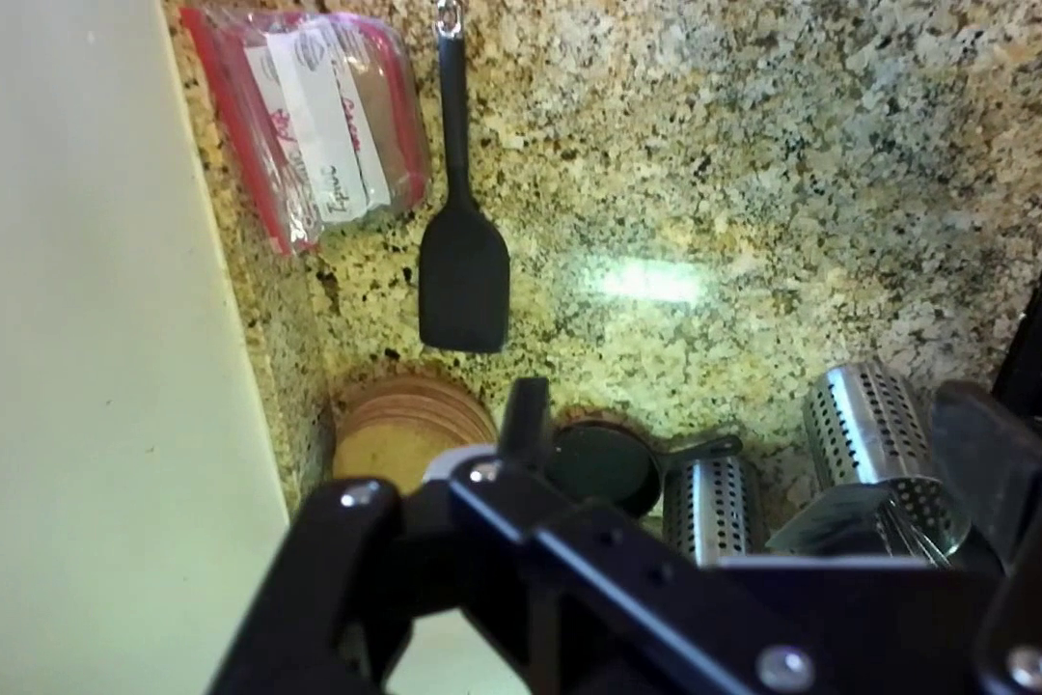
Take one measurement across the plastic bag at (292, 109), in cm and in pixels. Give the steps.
Physical size ≈ 15.8 cm
Edges: (229, 134), (409, 65)
Apparent size = √((409 - 229)² + (134 - 65)²) = 193 px
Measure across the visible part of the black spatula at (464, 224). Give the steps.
Physical size ≈ 31.5 cm
Edges: (464, 41), (464, 350)
Apparent size = 350 - 41 = 309 px
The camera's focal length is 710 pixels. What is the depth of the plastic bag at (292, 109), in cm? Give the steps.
Depth = focal length × physical size / apparent size = 710 × 15.8 / 193 = 58.1 cm
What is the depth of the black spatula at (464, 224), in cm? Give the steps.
Depth = focal length × physical size / apparent size = 710 × 31.5 / 309 = 72.4 cm
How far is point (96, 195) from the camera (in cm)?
50.7
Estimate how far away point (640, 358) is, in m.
0.774
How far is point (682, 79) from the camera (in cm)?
62.0
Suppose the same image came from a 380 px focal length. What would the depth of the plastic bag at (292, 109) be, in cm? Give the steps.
Depth = focal length × physical size / apparent size = 380 × 15.8 / 193 = 31.1 cm
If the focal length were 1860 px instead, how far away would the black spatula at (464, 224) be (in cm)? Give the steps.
Depth = focal length × physical size / apparent size = 1860 × 31.5 / 309 = 189.6 cm
